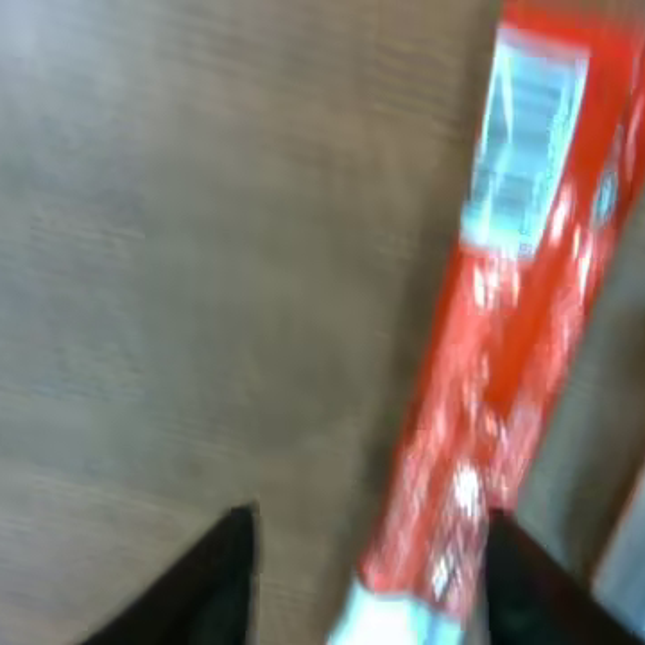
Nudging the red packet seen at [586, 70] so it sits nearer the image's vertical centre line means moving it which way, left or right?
left

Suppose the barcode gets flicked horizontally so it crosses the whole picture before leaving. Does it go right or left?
left

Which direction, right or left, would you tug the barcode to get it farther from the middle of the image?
right

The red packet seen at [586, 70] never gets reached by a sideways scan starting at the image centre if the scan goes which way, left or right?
left

